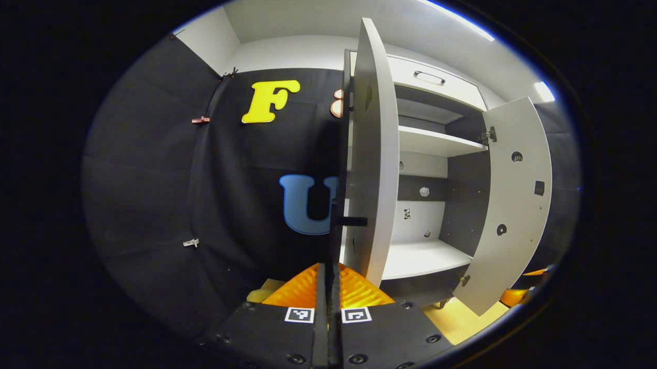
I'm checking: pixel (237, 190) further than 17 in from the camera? yes
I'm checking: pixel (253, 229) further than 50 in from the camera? no
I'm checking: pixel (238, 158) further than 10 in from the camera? yes
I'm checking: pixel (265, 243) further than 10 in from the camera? yes
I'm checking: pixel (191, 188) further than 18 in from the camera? yes
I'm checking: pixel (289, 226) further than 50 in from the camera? no
